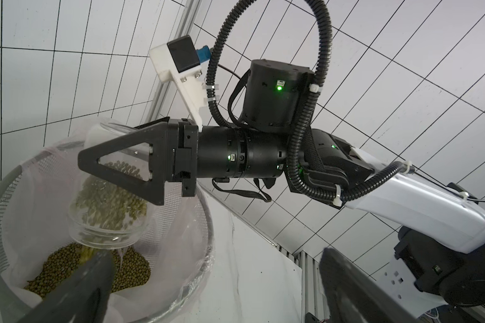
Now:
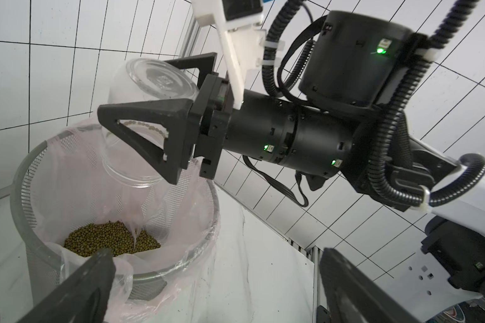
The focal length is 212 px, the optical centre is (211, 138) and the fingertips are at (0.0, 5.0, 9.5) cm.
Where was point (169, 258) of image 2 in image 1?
[162, 298]
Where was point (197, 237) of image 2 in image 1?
[192, 269]
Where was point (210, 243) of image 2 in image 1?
[205, 275]
